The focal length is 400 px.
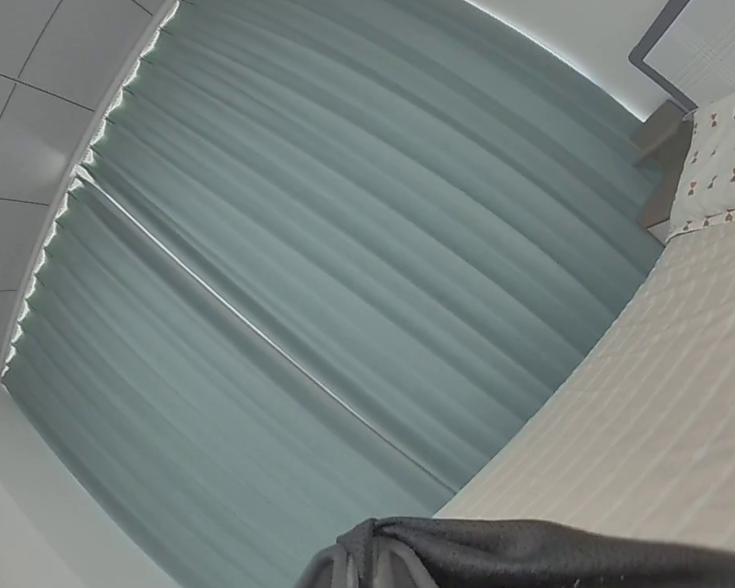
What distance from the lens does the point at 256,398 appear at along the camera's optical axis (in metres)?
1.773

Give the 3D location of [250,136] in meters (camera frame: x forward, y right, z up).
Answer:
(1.739, -0.519, 0.716)

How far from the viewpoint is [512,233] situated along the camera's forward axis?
154.7cm

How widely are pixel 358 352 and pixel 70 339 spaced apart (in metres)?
1.736

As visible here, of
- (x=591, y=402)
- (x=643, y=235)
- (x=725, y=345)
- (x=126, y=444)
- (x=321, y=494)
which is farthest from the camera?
(x=126, y=444)

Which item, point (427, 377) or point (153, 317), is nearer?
point (427, 377)

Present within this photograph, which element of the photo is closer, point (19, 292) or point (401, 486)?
point (401, 486)

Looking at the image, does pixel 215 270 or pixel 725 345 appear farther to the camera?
pixel 215 270

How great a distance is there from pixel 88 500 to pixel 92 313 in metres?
1.187

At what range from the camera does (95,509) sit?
1.964 meters

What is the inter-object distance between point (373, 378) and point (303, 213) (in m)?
0.757

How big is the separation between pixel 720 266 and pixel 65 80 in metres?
2.629

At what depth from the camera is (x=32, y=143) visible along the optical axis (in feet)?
5.334

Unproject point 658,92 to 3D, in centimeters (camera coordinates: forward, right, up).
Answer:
(120.1, 103.8, 74.2)

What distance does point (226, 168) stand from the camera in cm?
176.6

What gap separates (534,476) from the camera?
0.921 meters

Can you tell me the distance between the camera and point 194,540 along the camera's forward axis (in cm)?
187.5

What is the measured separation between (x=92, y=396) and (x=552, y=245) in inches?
97.77

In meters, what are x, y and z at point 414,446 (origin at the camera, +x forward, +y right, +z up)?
(1.626, 0.204, -0.640)

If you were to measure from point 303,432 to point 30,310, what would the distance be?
1977mm

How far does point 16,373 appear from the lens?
215.0cm

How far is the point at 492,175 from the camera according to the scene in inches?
61.29

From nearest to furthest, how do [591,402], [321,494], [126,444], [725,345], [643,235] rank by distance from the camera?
1. [725,345]
2. [591,402]
3. [643,235]
4. [321,494]
5. [126,444]
